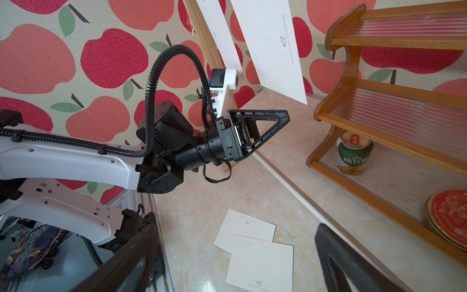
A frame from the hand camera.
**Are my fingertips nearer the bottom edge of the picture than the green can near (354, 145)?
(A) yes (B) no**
A

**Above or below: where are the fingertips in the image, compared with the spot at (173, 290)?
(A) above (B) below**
A

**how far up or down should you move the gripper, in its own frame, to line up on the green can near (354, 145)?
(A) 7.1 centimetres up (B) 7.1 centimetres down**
B

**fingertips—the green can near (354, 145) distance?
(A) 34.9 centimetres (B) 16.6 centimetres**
A

